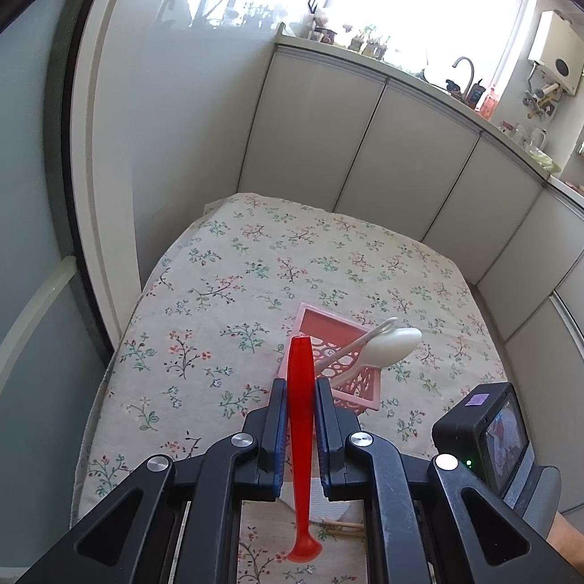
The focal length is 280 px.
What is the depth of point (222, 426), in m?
0.24
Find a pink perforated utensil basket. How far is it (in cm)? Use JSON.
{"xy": [329, 331], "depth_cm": 24.5}
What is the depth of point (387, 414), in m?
0.30
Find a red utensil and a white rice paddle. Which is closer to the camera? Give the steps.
Red utensil: at (299, 378), depth ≈ 10.8 cm
White rice paddle: at (391, 345), depth ≈ 20.9 cm
Comparison: 10.8 < 20.9
Answer: red utensil
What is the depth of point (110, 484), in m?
0.16
